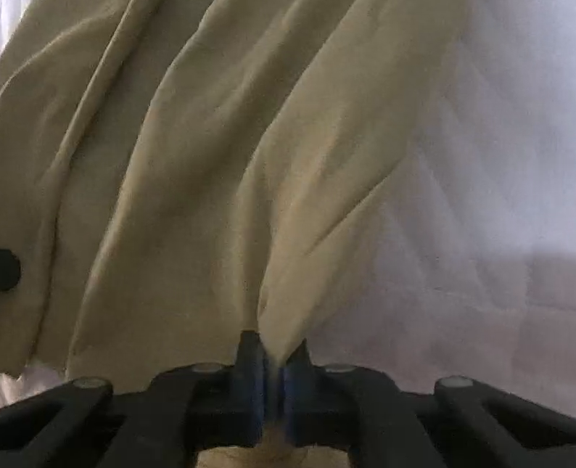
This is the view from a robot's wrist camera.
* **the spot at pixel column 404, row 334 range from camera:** 185 mm.
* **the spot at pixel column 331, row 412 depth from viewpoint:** 90 mm.
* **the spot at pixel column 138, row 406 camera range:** 80 mm.
